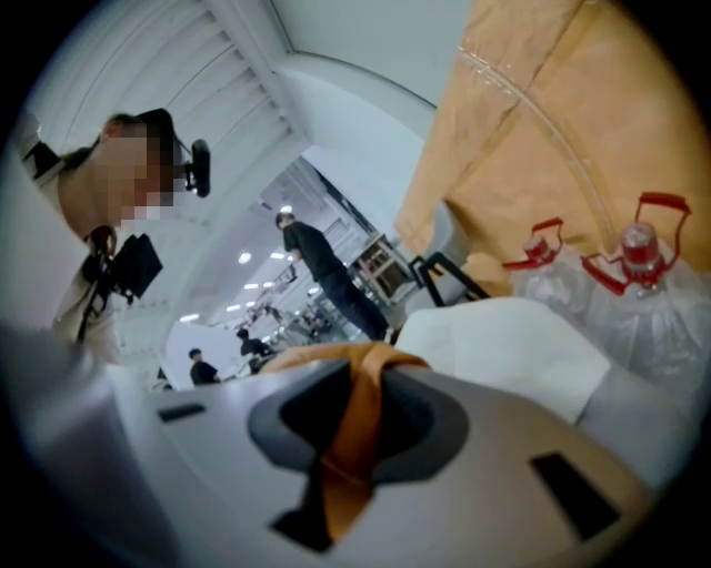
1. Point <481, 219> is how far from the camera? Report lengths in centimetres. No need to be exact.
About 63 centimetres from the camera.
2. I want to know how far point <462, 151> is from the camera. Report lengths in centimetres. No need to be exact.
About 45 centimetres from the camera.
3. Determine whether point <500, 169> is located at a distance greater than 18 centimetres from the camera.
Yes
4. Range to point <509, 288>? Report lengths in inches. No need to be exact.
Maybe 29 inches.
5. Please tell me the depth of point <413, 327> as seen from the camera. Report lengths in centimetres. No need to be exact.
Estimated at 36 centimetres.
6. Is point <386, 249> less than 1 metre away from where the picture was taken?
No
